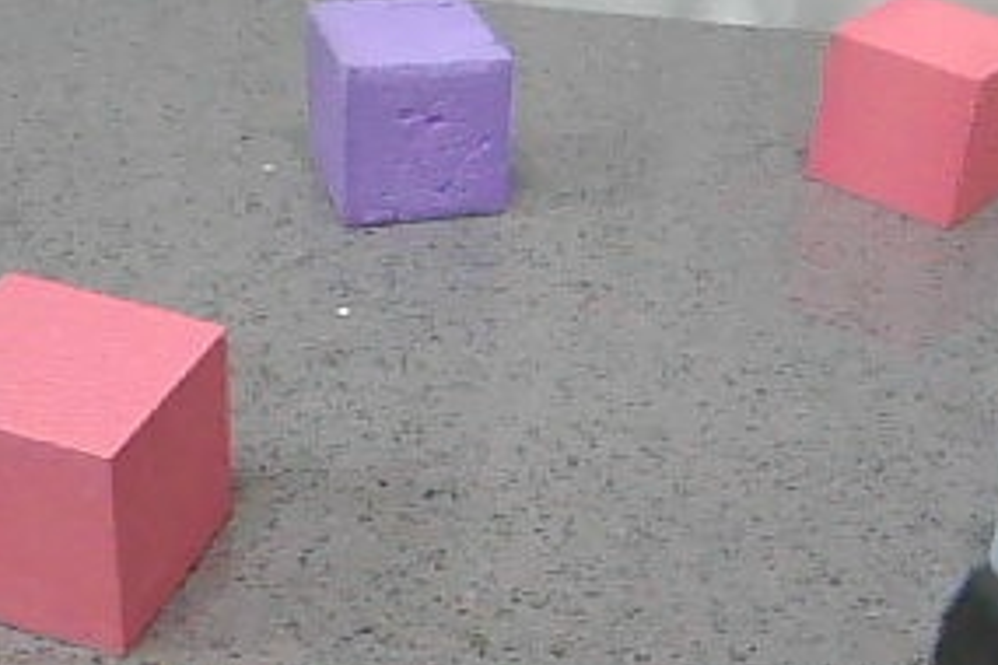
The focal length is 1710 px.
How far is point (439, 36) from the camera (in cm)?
58.8
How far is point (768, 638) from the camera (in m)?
0.440
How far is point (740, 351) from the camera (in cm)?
55.3
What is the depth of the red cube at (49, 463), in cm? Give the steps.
Real size ≈ 8.4 cm
Edge pixels: (9, 624), (92, 291)
Size in pixels = √((92 - 9)² + (624 - 291)²) = 343 px
Depth = focal length × real size / size in pixels = 1710 × 8.4 / 343 = 41.9 cm
